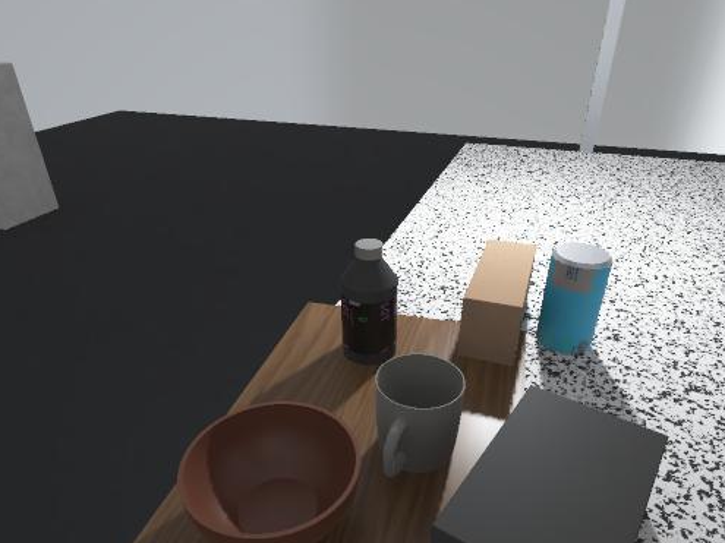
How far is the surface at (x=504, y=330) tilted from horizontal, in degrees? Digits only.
90

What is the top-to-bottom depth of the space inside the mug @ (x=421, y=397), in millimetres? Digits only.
77

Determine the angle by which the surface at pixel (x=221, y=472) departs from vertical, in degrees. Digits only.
38

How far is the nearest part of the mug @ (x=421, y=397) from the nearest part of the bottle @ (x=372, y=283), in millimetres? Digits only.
94

